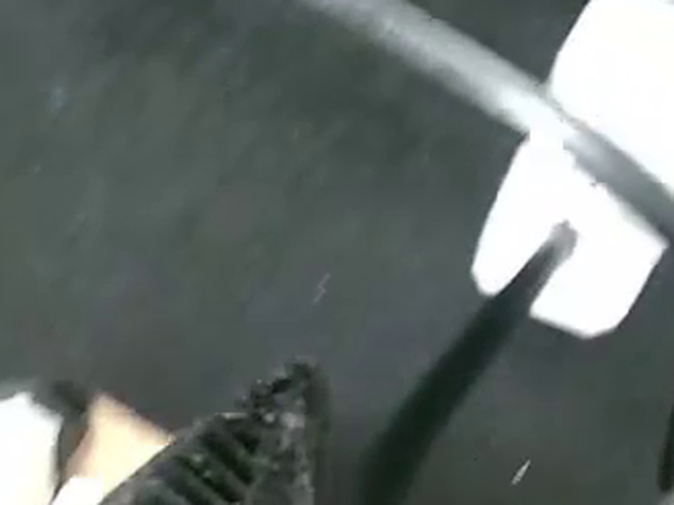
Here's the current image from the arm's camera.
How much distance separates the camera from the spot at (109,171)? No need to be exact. About 16 cm.
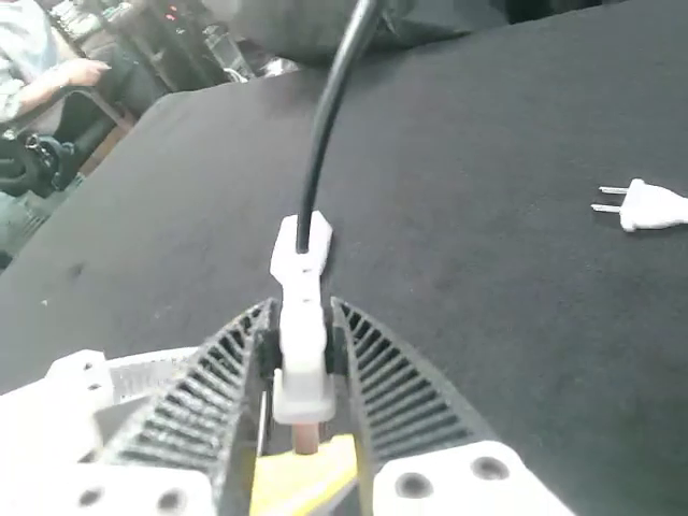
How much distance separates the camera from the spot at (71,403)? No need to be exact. About 16 cm.
